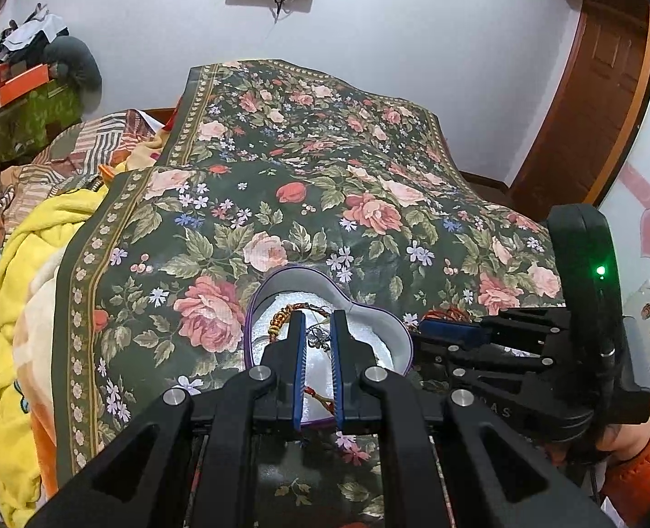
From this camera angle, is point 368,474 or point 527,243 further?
point 527,243

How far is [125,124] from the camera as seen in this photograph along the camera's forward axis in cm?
65.6

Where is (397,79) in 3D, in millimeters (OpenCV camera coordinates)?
(420, -1042, 1308)

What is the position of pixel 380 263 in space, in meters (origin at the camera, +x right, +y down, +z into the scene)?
(0.046, 0.000, 0.231)

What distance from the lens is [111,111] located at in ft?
3.467

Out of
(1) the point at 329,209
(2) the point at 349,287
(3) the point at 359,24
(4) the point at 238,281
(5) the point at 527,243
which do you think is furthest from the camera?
(3) the point at 359,24

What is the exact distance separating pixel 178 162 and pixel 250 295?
1.070ft

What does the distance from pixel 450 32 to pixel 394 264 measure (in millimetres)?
1703

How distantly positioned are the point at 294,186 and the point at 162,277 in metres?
0.146

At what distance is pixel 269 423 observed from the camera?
6.8 cm

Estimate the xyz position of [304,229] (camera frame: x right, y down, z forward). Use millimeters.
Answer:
(-17, -29, 235)

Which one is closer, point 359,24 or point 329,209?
point 329,209

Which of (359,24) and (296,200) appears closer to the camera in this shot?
(296,200)

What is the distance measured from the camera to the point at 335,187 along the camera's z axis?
0.270 m

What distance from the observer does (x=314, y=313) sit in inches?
6.75

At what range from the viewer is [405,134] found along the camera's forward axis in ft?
2.294

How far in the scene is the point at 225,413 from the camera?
0.063m

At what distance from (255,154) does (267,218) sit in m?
0.282

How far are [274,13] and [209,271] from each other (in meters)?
1.423

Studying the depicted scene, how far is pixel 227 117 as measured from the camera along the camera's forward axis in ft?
1.516

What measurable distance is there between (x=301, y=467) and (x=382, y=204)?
0.239m

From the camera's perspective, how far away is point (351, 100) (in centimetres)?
66.2

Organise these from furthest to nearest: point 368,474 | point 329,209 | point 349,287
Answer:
1. point 329,209
2. point 349,287
3. point 368,474
